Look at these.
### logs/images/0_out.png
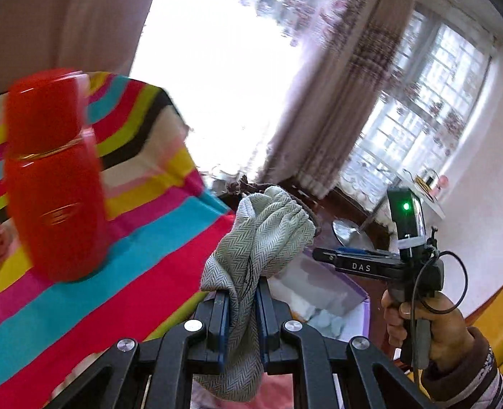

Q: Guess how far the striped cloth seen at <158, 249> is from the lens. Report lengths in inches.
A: About 11.4 inches from the camera.
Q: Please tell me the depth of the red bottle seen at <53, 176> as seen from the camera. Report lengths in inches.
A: Depth: 5.3 inches.
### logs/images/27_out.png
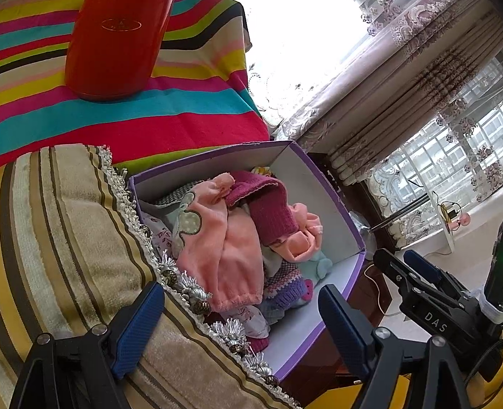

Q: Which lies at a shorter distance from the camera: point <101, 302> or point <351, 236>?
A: Point <101, 302> is nearer.
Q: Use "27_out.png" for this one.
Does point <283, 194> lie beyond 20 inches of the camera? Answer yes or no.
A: no
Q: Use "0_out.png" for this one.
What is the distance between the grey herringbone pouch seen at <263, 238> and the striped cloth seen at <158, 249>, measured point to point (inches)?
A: Looks like 8.8 inches.
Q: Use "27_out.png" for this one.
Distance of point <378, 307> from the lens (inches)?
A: Estimated at 51.8 inches.
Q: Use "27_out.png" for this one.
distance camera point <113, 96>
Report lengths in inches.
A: Depth: 8.8 inches.
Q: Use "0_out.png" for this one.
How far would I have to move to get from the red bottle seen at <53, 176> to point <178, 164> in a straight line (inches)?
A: I get 10.3 inches.
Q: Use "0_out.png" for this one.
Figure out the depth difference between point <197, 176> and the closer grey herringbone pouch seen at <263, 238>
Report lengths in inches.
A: I'd say 11.3 inches.
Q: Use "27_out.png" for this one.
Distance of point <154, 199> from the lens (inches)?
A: The depth is 9.3 inches.
